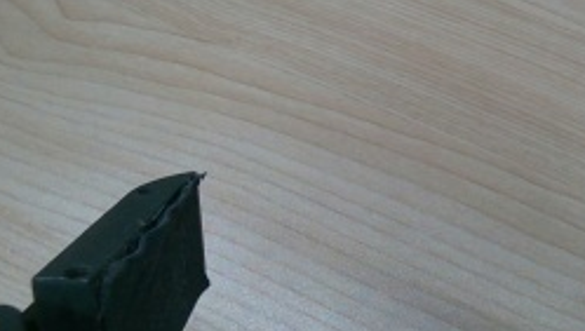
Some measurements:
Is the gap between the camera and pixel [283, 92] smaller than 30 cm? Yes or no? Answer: Yes
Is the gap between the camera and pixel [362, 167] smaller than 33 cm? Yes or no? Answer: Yes
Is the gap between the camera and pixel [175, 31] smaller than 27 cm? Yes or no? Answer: Yes
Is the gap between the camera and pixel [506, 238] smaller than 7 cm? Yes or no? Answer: No
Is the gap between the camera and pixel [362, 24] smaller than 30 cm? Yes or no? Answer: Yes
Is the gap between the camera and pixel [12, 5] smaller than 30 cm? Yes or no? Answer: Yes
